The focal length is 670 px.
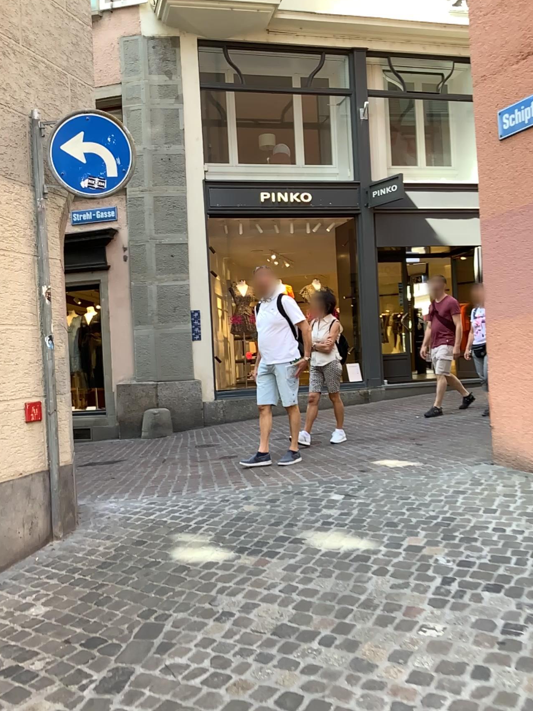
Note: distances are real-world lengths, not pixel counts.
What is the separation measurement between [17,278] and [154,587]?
1.97 m

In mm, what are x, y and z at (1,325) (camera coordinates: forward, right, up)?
(3843, -1535, 175)

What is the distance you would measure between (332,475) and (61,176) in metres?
2.80

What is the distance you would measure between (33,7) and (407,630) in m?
4.31

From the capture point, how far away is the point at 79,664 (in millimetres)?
2691

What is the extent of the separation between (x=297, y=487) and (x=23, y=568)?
1.90 meters

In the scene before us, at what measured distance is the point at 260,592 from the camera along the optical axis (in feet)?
10.4

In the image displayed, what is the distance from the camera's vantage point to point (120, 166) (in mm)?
4246

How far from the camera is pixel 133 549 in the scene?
3.90 m

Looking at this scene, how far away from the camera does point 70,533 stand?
4277 mm

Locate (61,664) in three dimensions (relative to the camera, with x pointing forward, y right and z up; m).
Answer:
(2.70, -0.84, -1.26)

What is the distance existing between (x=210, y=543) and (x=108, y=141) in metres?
2.56

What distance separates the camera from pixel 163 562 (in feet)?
12.1

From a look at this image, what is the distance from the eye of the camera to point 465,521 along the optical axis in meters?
3.78

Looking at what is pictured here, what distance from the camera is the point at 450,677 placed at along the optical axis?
235 cm

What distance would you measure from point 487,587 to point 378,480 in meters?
1.71

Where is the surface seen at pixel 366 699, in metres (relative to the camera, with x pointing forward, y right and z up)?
(2.27, 0.34, -1.17)

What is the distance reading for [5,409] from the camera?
3.84 meters
